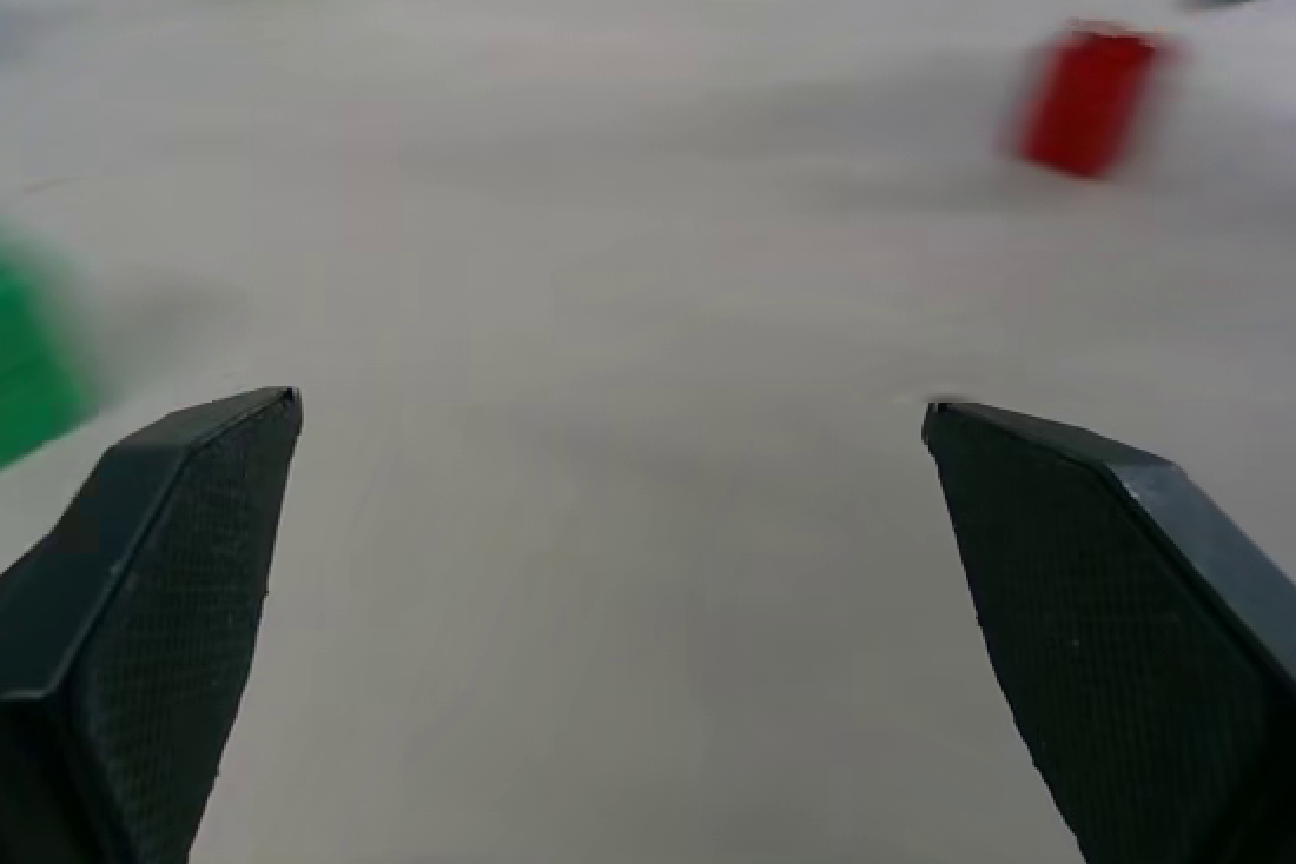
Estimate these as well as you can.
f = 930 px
- Quick one: the red block at (1087, 104) wider than 0.5 inches?
- Yes.
- hey, quick one: which side does the red block at (1087, 104) need to scoot toward to be centred horizontally in the picture?
- Left.
